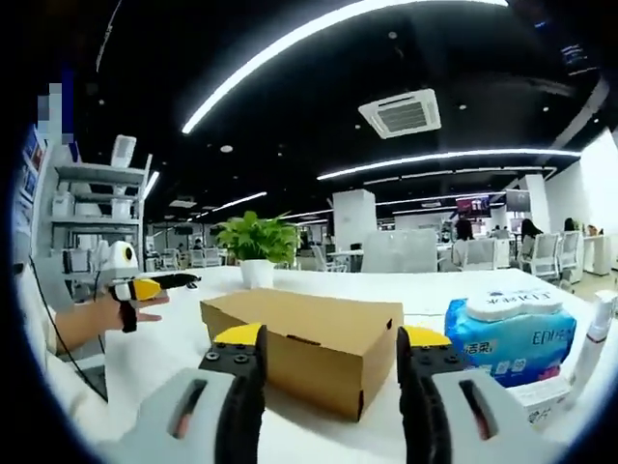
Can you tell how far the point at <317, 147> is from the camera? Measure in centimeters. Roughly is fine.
roughly 320 cm
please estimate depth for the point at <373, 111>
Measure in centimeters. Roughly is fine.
roughly 207 cm
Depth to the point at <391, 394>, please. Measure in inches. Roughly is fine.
roughly 7 in
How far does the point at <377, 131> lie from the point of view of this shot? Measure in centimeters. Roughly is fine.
roughly 253 cm
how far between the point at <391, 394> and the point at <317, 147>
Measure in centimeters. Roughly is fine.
roughly 346 cm
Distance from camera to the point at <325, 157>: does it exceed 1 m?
yes
